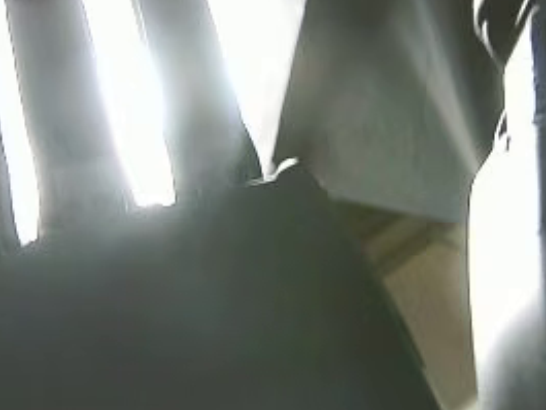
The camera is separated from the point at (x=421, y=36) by 67.5 centimeters.
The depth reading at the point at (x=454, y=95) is 71.1 centimeters.
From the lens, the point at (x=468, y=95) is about 71.5 centimeters away.
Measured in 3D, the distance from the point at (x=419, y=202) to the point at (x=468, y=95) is 14.6 centimeters.
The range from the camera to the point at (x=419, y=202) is 79.6 centimeters.
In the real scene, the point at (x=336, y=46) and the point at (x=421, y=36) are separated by 8.8 centimeters, point to point.
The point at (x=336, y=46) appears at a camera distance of 67.6 centimeters.
